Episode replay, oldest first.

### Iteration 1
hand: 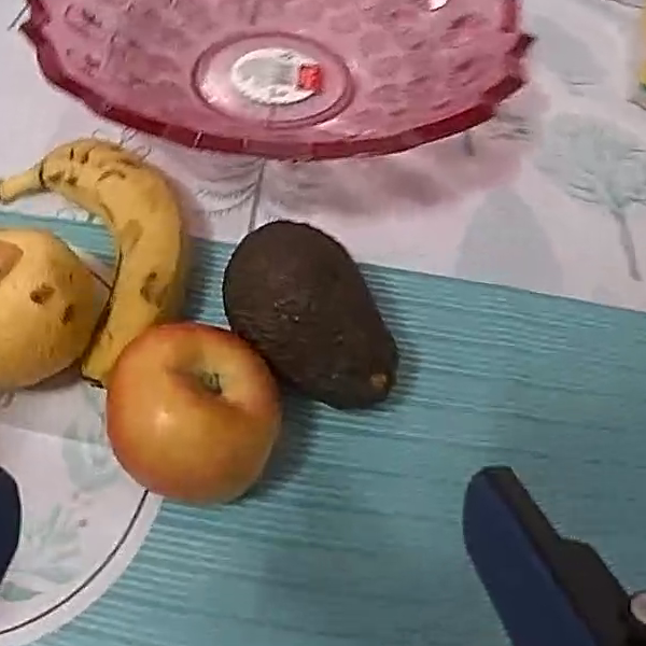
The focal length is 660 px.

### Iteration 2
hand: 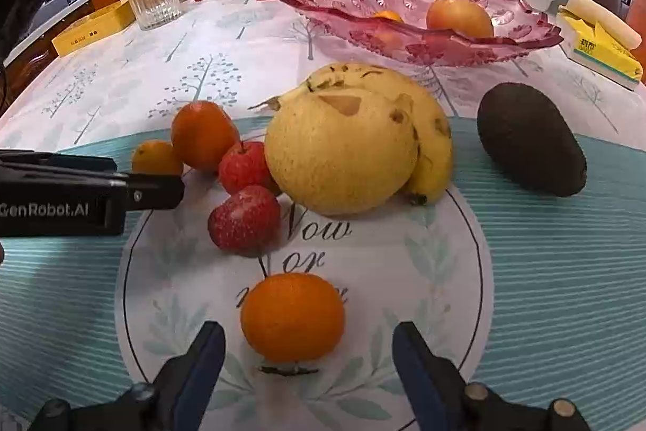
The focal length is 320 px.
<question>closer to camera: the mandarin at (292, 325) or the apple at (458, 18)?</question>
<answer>The mandarin</answer>
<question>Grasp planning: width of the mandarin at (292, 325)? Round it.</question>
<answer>0.04m</answer>
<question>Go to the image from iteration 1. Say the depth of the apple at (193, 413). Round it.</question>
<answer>0.21m</answer>
